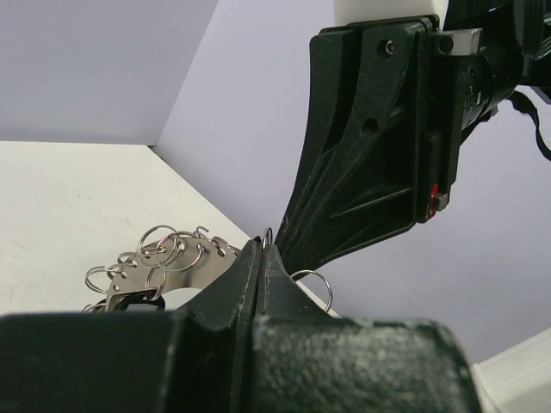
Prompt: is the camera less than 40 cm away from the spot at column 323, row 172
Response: yes

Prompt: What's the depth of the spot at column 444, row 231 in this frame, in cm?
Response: Roughly 61.3 cm from the viewpoint.

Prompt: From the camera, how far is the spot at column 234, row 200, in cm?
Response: Maybe 81.6 cm.

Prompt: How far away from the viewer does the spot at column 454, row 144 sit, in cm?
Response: About 16.7 cm.

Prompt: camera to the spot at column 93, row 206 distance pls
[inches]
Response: Its depth is about 22.2 in.

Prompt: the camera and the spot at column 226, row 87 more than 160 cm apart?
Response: no

